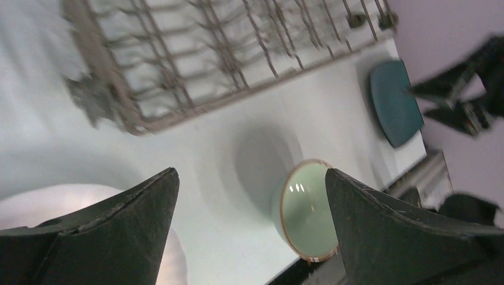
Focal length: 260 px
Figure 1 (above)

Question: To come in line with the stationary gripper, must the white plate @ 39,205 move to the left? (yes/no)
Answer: No

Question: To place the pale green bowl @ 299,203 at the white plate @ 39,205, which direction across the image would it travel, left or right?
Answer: Left

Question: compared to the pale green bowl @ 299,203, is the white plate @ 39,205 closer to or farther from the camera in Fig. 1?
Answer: Closer

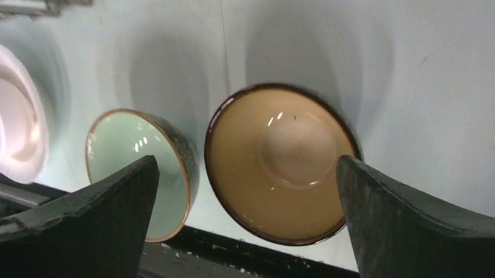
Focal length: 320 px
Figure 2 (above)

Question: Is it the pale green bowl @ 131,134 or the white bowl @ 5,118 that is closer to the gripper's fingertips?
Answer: The pale green bowl

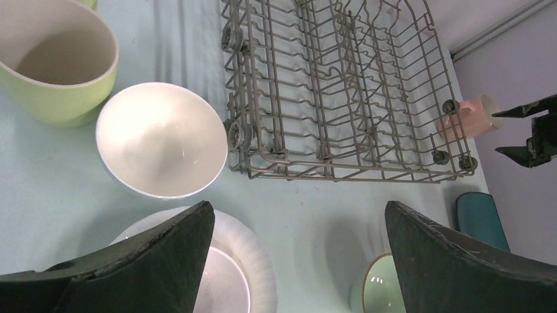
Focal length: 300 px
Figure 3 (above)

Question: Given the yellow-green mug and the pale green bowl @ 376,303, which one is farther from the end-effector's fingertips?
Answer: The pale green bowl

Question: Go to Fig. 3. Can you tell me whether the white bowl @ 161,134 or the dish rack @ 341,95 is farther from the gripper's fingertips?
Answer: The dish rack

